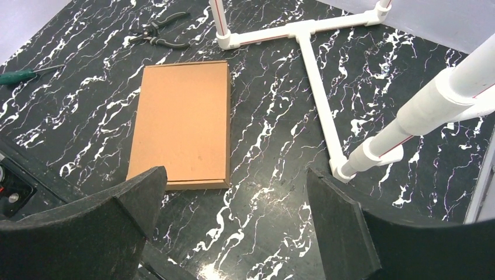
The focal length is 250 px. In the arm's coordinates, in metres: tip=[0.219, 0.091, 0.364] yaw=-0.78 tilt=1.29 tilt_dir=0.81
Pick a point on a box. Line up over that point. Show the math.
Box: at (181, 139)
Going straight down, the gripper lands at: (258, 228)
Offset right in the picture: about -0.139 m
Offset up in the picture: about 0.156 m
Picture right, in the arm's axes = (cos(yaw), sin(yaw)) = (cos(-0.78), sin(-0.78)) = (0.711, -0.703)
Picture up, in the arm's axes = (-sin(yaw), cos(yaw)) = (0.703, 0.711)
Move = offset right * picture right + offset up * picture up = -0.139 * (0.711, -0.703) + 0.156 * (0.703, 0.711) = (0.011, 0.209) m
Goal = tip + move = (0.219, 0.091) + (0.011, 0.209) = (0.230, 0.300) m
Length of the move = sqrt(0.011^2 + 0.209^2) = 0.209 m
Lined up before the move (within 0.02 m)? 0.209 >= 0.02, so no
